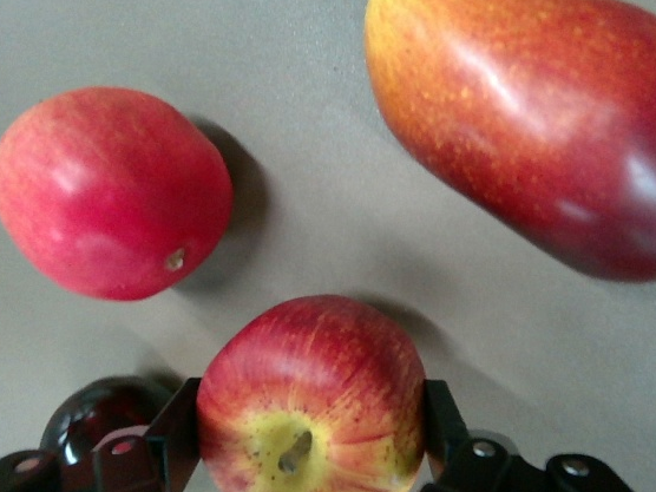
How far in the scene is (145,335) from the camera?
0.227m

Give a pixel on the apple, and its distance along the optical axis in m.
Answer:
[313, 413], 0.124 m

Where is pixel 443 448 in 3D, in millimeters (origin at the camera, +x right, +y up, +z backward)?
(31, -55, -124)

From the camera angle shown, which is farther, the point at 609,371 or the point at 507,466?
the point at 609,371

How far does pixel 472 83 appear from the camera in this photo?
114mm

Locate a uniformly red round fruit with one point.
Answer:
(111,192)

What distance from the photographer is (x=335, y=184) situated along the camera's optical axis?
0.184 metres

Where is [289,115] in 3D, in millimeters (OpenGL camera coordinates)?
(-16, 54, -187)

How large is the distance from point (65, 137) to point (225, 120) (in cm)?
6.9

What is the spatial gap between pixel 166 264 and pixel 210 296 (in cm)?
5.5

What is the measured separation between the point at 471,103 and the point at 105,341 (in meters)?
0.211

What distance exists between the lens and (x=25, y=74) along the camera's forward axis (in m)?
0.230

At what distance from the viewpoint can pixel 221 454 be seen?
0.442 ft

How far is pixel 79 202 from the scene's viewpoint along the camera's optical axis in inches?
5.53

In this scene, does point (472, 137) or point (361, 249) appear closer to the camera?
point (472, 137)

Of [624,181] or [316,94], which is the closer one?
[624,181]

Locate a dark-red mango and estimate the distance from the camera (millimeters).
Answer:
[548,104], 106 millimeters

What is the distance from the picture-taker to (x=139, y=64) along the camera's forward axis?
0.678ft

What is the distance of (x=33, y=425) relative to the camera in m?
0.263

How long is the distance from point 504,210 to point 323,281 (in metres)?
0.087
